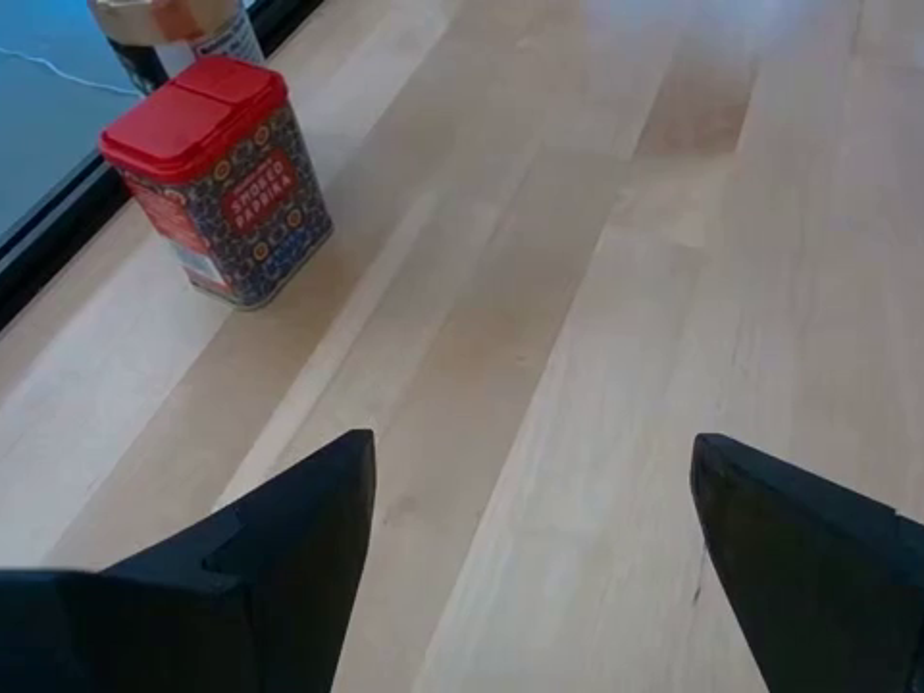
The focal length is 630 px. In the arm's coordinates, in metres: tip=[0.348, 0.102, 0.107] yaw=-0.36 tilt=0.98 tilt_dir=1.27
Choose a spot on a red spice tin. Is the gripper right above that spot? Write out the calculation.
Red spice tin: at (206, 147)
Where the gripper would land: (524, 620)
Error right in the picture ≈ -0.105 m
Error up in the picture ≈ 0.142 m
Picture right, in the arm's axes = (cos(yaw), sin(yaw)) = (cos(-0.36), sin(-0.36)) = (0.936, -0.352)
Picture up, in the arm's axes = (-sin(yaw), cos(yaw)) = (0.352, 0.936)
Move = error right × picture right + error up × picture up = -0.105 × (0.936, -0.352) + 0.142 × (0.352, 0.936) = (-0.048, 0.170) m
New position = tip + move = (0.348, 0.102) + (-0.048, 0.170) = (0.300, 0.272) m
Distance to move = √((-0.048)² + 0.170²) = 0.177 m
Lined up (within 0.02 m)? 0.177 ≥ 0.02, so no
